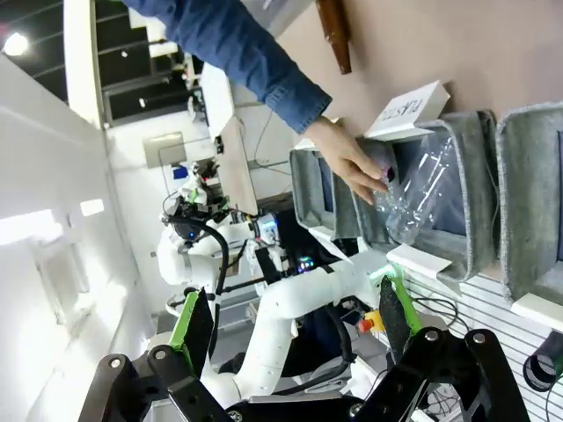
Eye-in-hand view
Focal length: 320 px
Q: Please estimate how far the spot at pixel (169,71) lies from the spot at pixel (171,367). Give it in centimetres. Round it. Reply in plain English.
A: Approximately 626 centimetres.
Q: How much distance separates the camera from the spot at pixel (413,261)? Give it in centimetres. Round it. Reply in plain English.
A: Somewhere near 49 centimetres.
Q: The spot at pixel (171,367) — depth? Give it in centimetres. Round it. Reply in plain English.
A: The spot at pixel (171,367) sits about 9 centimetres away.
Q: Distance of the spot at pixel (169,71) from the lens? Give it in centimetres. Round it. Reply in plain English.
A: I'd estimate 531 centimetres.
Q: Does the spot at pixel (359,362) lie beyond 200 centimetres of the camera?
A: no
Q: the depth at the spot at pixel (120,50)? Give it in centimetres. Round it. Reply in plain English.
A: About 490 centimetres.
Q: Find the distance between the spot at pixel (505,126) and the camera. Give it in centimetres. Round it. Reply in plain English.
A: It's about 26 centimetres away.
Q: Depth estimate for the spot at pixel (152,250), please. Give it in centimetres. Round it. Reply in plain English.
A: Approximately 542 centimetres.
